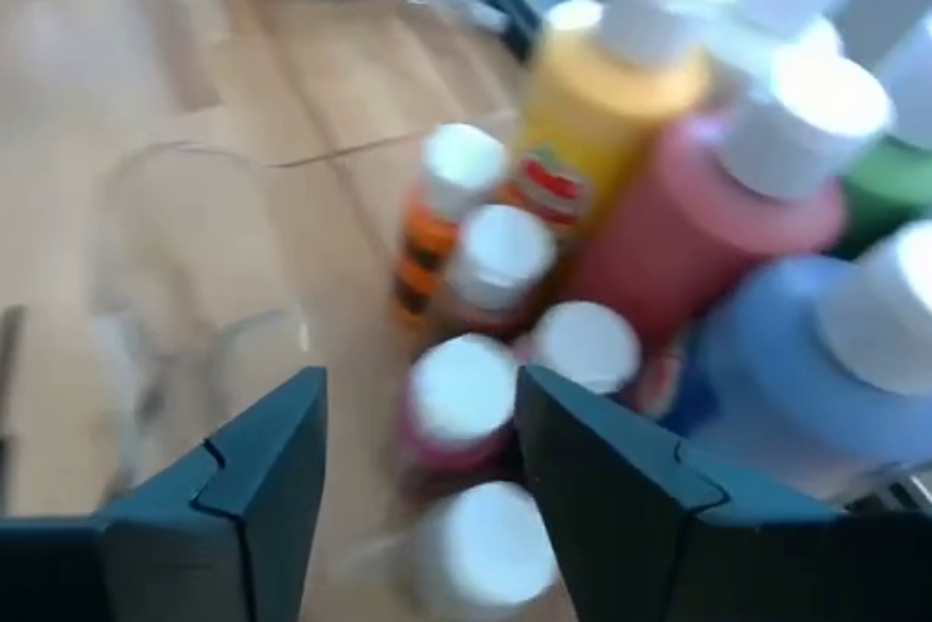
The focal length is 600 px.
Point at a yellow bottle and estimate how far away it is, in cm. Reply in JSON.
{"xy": [620, 79], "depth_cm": 16.2}
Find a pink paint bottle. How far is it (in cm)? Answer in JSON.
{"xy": [730, 205], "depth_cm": 14.3}
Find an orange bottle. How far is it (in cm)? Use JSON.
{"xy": [465, 160], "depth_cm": 19.5}
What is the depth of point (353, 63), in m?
0.361
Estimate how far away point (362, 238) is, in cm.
29.9
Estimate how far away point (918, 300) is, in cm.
10.2
